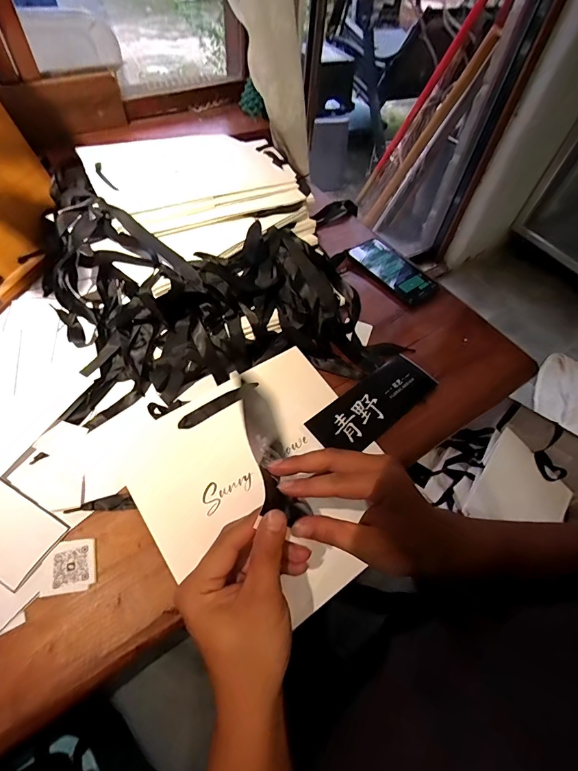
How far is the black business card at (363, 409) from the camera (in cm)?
52.4
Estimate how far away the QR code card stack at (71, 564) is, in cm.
39.4
